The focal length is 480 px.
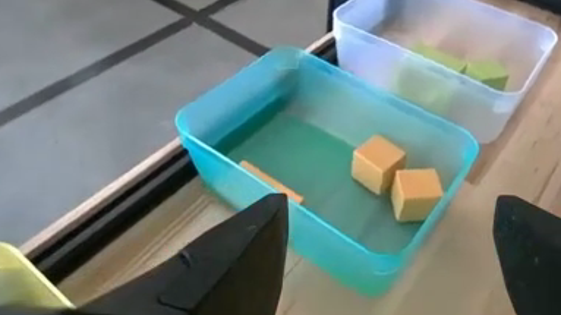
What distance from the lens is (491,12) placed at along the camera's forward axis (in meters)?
0.446

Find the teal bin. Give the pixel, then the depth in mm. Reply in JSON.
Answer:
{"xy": [325, 163], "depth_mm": 395}

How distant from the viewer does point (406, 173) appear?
0.345m

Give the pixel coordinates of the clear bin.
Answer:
(448, 37)

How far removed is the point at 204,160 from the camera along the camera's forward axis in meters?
0.344

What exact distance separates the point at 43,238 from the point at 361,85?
0.244m

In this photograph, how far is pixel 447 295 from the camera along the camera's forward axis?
0.311 metres

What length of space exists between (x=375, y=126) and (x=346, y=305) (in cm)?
14.4

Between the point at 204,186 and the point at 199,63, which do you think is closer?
the point at 204,186

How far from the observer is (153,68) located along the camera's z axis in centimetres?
197.9

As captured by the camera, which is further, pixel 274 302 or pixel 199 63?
pixel 199 63

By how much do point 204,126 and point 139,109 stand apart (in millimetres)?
1502

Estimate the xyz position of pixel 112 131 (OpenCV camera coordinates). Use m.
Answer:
(-0.565, -0.093, 1.722)

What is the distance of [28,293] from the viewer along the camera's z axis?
30.7cm

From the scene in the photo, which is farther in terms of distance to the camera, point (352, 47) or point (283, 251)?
point (352, 47)

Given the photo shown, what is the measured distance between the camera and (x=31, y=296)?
1.015 feet

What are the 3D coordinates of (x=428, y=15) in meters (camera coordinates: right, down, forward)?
(0.161, -0.155, 0.494)

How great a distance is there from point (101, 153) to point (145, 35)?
2.338ft

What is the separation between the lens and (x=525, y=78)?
0.442m
